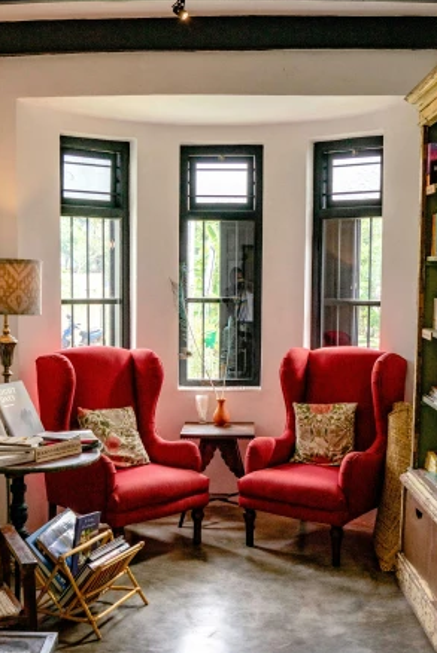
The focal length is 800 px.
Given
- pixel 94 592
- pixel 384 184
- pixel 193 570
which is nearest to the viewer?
pixel 94 592

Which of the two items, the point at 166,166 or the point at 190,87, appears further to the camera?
the point at 166,166

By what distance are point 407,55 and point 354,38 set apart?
390mm

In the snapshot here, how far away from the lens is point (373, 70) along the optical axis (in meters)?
4.88

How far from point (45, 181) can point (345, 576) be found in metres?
3.17

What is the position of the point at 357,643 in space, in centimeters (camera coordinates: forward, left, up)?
(360, -64, -146)

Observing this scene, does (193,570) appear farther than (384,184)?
No

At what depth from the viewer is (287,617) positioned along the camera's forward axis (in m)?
3.89

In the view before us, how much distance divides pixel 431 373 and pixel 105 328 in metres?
2.65

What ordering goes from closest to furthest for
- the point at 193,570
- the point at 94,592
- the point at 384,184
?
the point at 94,592
the point at 193,570
the point at 384,184

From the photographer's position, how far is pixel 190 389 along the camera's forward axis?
5.98m

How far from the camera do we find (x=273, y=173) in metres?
5.91

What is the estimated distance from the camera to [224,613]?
155 inches

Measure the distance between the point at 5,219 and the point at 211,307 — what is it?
173 cm

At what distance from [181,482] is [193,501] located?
0.16 meters

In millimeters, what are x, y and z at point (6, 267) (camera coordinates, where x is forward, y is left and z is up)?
(4248, 1115, 306)

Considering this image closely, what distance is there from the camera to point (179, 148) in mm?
6036

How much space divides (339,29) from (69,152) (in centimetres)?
208

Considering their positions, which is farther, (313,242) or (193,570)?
(313,242)

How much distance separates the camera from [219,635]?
12.1ft

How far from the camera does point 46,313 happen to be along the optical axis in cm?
542

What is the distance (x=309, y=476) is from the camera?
4.82 m

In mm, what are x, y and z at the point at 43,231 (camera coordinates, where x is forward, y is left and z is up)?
(5397, 1163, 625)
